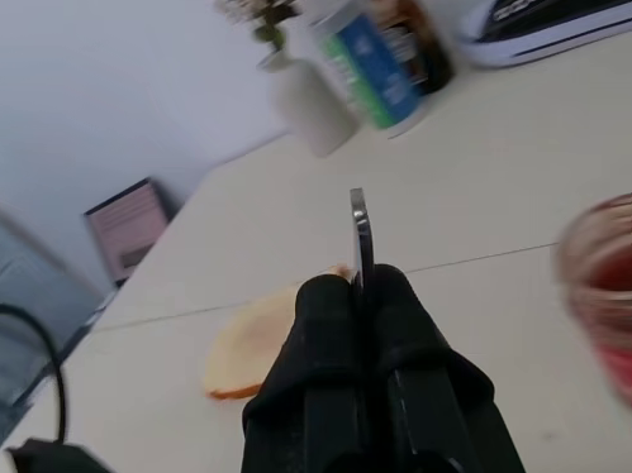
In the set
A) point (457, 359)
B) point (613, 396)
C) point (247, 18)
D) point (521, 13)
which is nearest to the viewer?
point (457, 359)

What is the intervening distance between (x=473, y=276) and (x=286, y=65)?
1.283ft

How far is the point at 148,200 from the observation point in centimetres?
108.9

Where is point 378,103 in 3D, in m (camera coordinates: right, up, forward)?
(0.067, 0.145, 0.552)

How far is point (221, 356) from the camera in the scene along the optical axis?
43.7 centimetres

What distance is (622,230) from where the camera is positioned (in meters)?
0.188

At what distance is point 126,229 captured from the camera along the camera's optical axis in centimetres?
117.6

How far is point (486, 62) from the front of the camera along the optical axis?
0.541 metres

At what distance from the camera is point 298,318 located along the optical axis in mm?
81

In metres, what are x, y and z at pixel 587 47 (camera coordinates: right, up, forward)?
(0.246, 0.172, 0.465)

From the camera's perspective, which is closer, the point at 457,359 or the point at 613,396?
the point at 457,359

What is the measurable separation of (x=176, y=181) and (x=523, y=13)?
75.7cm

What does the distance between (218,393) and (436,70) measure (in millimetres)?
423

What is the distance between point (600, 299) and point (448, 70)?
1.508 ft

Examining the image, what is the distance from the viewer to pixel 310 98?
0.626 meters

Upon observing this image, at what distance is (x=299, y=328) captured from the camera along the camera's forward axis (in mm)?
76

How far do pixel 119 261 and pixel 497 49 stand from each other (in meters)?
1.021

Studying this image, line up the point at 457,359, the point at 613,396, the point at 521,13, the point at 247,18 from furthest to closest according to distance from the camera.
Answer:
1. the point at 247,18
2. the point at 521,13
3. the point at 613,396
4. the point at 457,359

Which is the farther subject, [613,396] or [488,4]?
[488,4]

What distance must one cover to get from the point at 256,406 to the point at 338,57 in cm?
51.3

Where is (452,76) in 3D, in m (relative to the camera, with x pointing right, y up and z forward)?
(0.159, 0.186, 0.593)

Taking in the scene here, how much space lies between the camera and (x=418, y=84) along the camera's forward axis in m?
0.588
